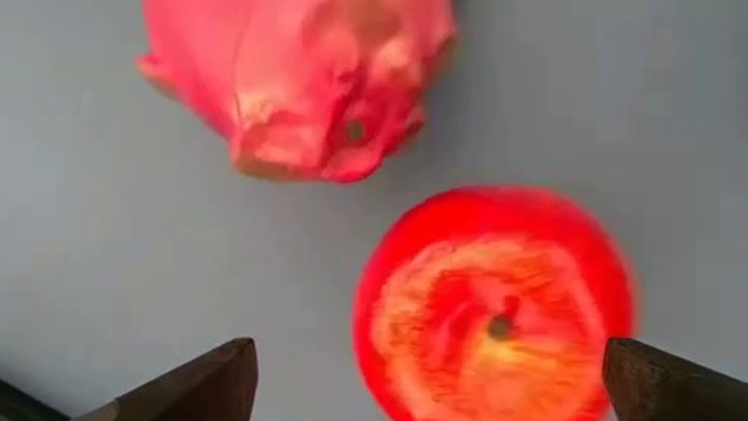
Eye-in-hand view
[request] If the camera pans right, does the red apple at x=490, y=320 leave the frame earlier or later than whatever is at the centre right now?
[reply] later
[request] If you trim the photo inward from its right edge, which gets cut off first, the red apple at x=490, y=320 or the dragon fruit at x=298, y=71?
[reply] the red apple
